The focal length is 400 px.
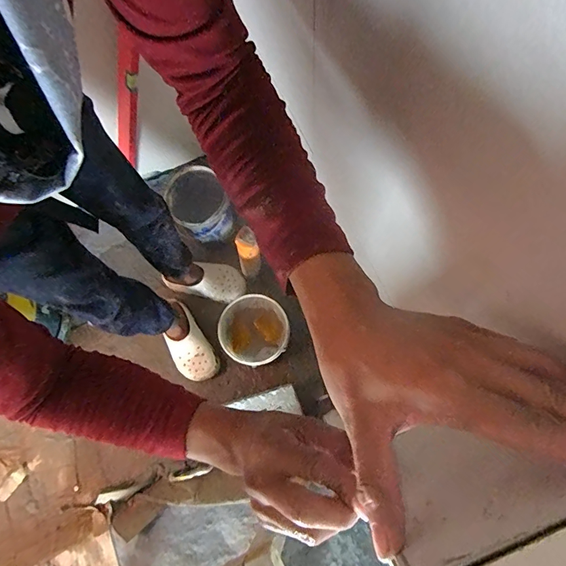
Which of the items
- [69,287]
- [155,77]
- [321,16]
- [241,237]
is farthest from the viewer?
[155,77]

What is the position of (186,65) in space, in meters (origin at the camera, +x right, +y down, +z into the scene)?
(-0.069, -0.155, 0.283)

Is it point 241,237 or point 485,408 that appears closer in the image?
point 485,408

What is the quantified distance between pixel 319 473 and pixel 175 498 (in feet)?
2.67

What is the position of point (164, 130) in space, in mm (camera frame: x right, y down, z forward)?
(-309, -398, 1033)

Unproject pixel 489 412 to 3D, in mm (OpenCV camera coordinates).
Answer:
(93, 58, 179)

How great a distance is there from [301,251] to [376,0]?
16.6 cm

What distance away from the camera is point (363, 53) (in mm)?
301

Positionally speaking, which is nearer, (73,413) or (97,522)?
(73,413)

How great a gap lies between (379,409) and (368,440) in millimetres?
17

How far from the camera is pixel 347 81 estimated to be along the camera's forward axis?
35.6 cm

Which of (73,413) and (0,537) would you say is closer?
(73,413)

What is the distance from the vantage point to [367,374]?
0.687 feet

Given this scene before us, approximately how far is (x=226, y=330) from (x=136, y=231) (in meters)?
0.31

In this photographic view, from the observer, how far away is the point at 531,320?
239 mm

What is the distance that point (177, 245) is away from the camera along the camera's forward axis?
0.92 metres

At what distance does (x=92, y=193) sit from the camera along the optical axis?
2.183 ft

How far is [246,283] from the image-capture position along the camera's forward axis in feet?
3.52

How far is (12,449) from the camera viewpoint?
3.280 ft

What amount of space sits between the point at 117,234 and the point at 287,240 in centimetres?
99.8

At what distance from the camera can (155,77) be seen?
98.3 centimetres

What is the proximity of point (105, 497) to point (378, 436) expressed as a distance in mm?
963

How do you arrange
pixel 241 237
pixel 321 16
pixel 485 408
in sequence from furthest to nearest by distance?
pixel 241 237, pixel 321 16, pixel 485 408
